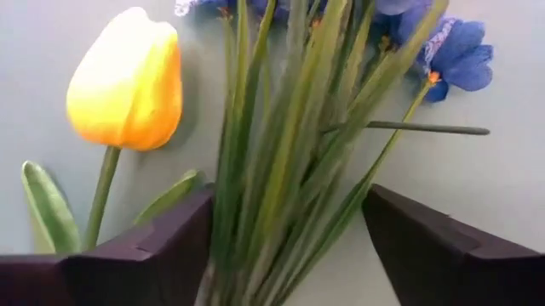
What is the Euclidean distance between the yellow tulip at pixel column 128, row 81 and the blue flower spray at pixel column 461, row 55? Approx. 0.106m
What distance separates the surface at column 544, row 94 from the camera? Approx. 0.110m
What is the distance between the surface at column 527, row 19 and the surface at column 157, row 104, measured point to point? Approx. 0.148m
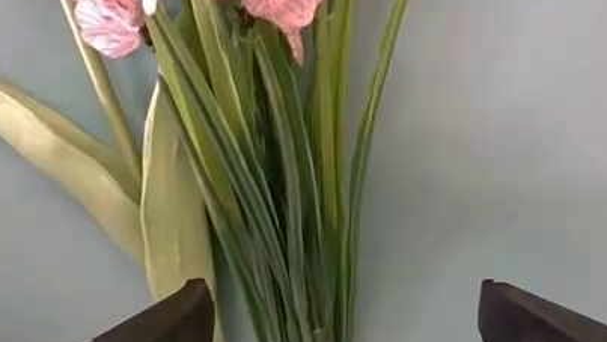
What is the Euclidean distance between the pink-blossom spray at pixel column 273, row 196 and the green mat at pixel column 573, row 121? Approx. 0.077m
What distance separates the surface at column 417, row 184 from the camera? Approx. 0.129m
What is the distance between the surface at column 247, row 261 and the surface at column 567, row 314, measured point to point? Approx. 0.074m
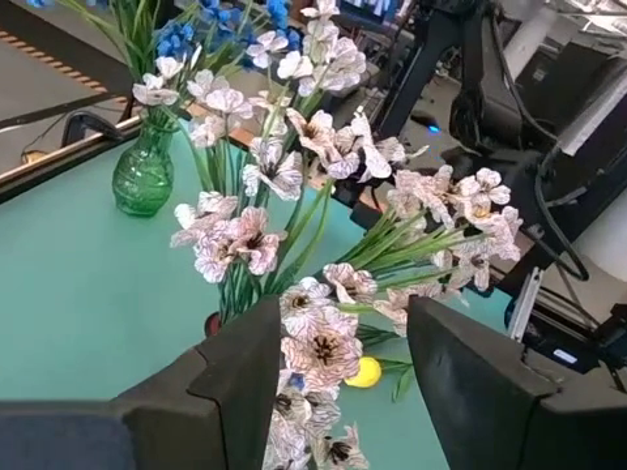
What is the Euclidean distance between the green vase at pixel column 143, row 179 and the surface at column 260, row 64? Approx. 0.236m
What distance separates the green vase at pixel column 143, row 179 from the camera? Approx. 0.528m
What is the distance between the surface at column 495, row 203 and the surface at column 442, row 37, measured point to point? Approx. 0.444m
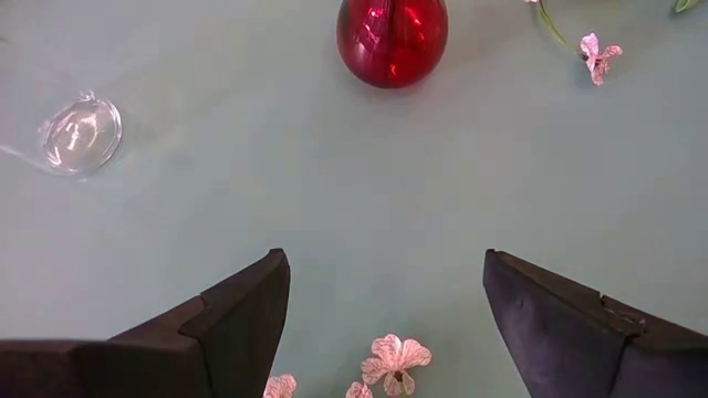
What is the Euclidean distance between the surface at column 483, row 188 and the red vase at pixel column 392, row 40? Approx. 0.104m
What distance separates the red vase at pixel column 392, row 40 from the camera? Approx. 0.204m
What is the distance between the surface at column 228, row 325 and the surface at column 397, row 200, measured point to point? Approx. 0.164m
